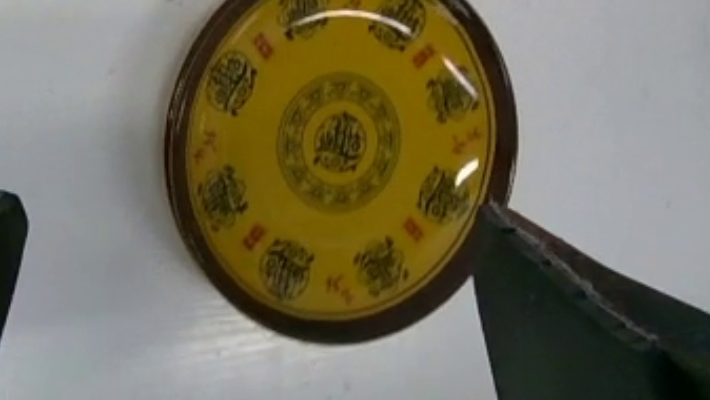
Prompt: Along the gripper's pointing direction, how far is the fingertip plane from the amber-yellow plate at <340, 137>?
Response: 12.2 cm

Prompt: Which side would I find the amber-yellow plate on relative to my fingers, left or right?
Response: right

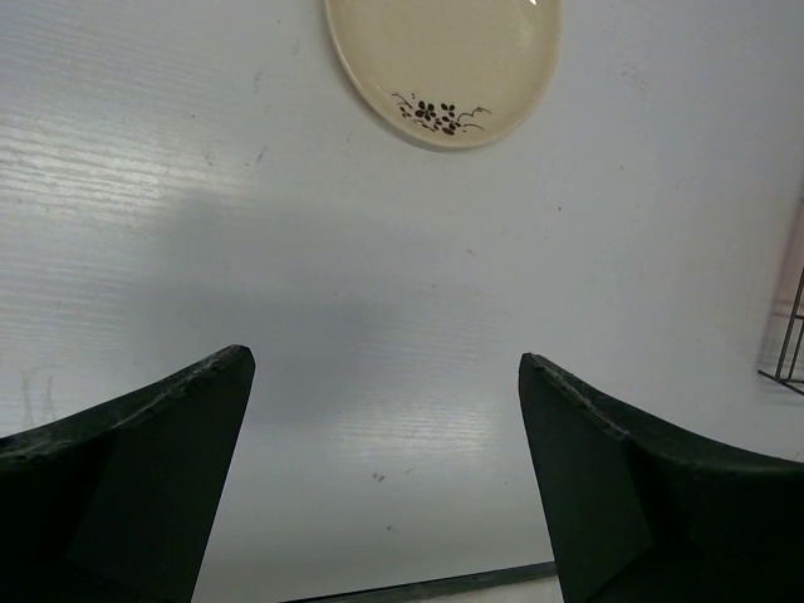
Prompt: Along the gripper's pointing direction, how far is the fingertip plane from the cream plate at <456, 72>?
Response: 21.1 cm

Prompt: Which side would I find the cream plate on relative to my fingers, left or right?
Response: right

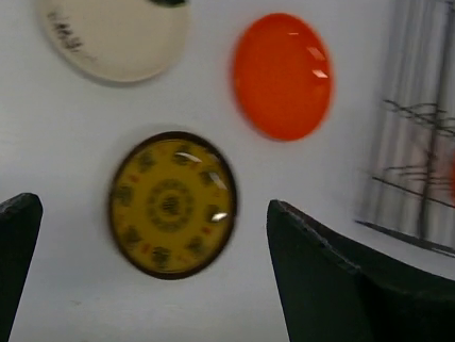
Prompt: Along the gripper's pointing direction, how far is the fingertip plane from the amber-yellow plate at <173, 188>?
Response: 17.7 cm

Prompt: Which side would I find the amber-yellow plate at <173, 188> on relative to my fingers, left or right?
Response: right

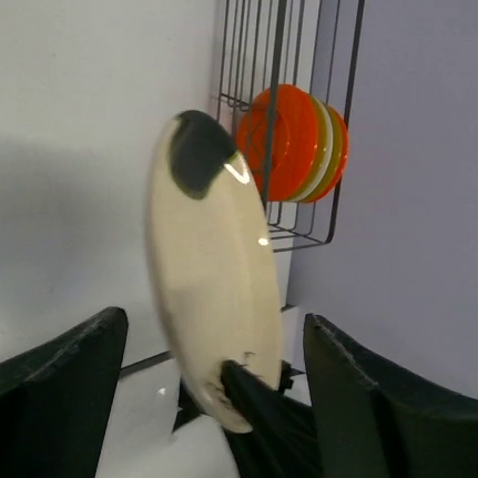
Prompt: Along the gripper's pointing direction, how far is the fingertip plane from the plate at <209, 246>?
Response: 6.9 cm

